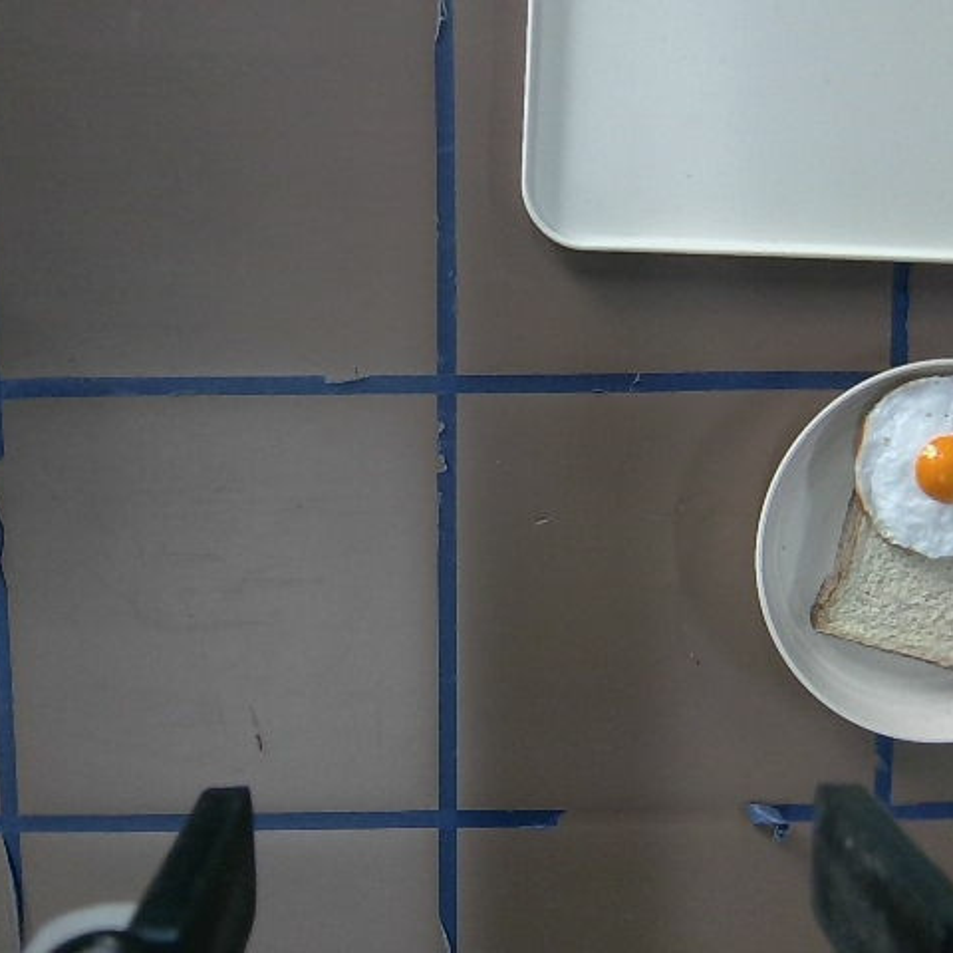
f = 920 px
Operator: side-to-side offset of the plate seen at (797, 527) from fingertips
(Unit: cm)
Robot: right 16.6 centimetres
Operator: Along the approach direction, how far must the gripper still advance to reach the plate seen at (797, 527)? (Unit: cm)
Robot: roughly 32.9 centimetres
